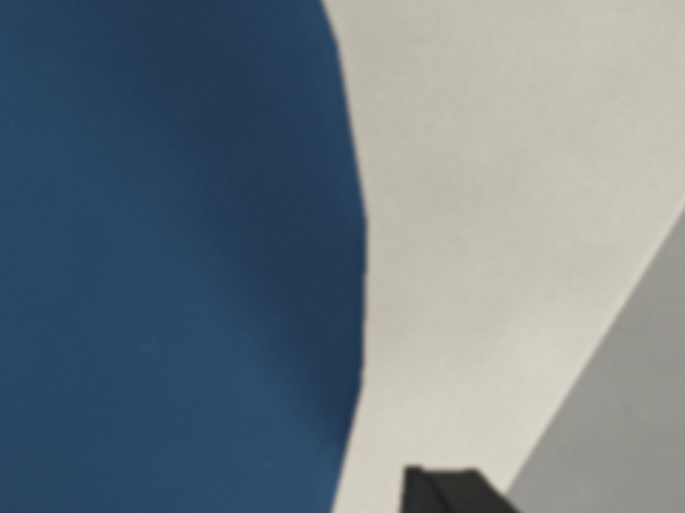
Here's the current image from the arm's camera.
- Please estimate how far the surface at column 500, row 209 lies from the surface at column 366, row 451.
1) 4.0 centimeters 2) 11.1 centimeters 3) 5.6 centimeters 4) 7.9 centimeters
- 1
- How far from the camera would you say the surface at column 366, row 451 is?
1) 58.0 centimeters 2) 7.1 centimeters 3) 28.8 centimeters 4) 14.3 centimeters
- 4
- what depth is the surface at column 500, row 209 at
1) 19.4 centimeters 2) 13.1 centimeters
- 2
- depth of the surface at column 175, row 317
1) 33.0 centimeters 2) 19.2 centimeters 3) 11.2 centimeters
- 3
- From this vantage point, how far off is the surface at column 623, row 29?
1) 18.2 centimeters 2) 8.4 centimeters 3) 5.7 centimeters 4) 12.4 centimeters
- 4
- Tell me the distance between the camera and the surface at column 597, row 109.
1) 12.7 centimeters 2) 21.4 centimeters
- 1
